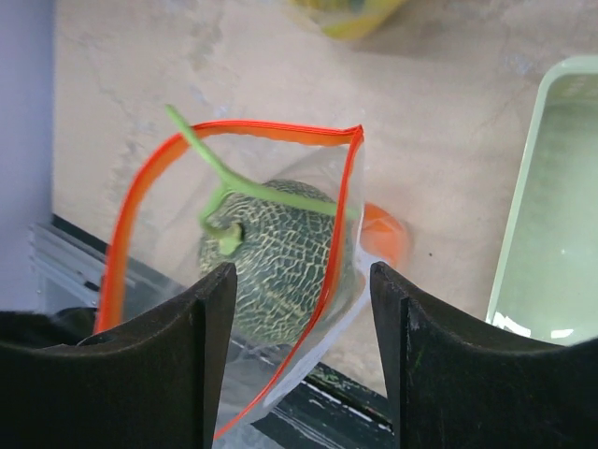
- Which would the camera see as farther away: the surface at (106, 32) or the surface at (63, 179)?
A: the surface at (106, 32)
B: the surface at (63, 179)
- B
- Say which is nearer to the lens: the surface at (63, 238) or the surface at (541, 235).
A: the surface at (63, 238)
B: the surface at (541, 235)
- B
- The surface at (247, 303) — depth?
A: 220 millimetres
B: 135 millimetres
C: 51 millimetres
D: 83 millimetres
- A
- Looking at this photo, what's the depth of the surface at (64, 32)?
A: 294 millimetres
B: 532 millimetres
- B
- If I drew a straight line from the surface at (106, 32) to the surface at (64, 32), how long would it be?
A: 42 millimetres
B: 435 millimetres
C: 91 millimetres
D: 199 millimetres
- C
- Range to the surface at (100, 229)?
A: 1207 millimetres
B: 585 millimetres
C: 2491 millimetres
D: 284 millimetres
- B
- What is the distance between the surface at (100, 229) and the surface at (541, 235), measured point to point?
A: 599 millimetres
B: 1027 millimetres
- A
